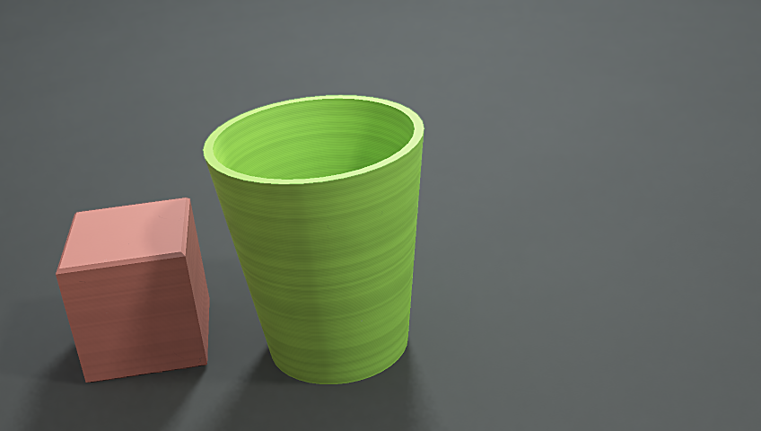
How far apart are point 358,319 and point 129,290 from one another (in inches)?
3.11

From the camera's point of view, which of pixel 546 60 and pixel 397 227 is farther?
pixel 546 60

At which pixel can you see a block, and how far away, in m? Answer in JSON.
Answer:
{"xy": [135, 290], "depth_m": 0.324}

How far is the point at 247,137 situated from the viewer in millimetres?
333

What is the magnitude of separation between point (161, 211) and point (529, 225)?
15.9cm

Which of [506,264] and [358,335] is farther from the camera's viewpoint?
[506,264]

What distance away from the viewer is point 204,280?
0.370 m

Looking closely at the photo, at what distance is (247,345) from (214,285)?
1.87 inches

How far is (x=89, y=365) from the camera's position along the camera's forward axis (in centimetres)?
33.5

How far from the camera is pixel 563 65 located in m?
0.592

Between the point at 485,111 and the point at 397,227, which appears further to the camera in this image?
the point at 485,111

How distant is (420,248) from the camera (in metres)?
0.405

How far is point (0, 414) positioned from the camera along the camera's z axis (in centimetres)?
32.8

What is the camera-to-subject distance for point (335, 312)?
30.9cm

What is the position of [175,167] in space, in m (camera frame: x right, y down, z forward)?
(-0.107, -0.025, 0.502)

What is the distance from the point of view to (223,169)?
0.964 feet

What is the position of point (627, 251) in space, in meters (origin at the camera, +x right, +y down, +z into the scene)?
(0.100, 0.015, 0.389)

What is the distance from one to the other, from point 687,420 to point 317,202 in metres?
0.133
